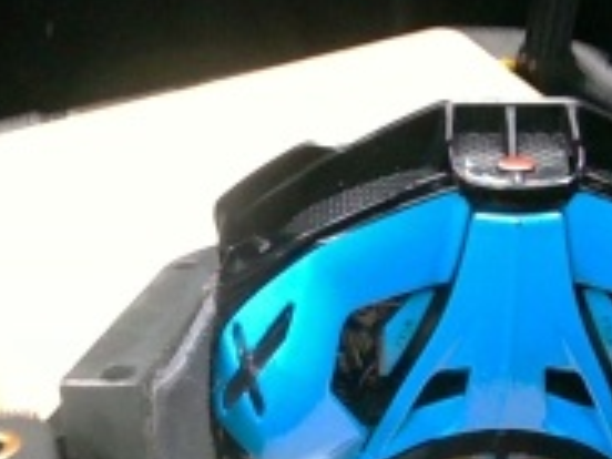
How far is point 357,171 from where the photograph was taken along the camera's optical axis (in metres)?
0.076

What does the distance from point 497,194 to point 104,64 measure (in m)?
1.425

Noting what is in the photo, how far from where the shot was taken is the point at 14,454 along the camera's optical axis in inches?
2.68

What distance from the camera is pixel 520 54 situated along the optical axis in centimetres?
170.0

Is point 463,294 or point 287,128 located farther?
point 287,128

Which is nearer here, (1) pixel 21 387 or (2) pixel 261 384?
(2) pixel 261 384

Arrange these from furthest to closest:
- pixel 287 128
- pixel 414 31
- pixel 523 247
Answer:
pixel 414 31
pixel 287 128
pixel 523 247

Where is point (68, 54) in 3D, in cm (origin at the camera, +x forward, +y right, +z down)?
(137.1, -41.4, -31.1)

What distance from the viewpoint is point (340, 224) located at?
7.3 centimetres

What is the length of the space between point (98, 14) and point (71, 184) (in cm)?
92.3

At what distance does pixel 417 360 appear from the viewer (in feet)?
0.238

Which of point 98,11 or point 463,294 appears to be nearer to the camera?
point 463,294

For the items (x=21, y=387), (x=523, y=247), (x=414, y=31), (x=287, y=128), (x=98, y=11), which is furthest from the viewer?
(x=414, y=31)

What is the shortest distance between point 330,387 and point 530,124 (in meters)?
0.034

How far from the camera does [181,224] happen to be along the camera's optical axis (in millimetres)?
483

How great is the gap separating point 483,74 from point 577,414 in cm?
56.8

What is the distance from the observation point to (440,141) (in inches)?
2.81

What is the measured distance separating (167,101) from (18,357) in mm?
252

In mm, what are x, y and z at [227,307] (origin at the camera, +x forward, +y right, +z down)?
(80, -8, 8)

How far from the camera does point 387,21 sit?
61.83 inches

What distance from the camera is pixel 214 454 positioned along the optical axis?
84 millimetres

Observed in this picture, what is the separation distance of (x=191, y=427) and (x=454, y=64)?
1.910 ft

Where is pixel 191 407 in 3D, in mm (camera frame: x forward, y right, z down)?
(78, -12, 19)
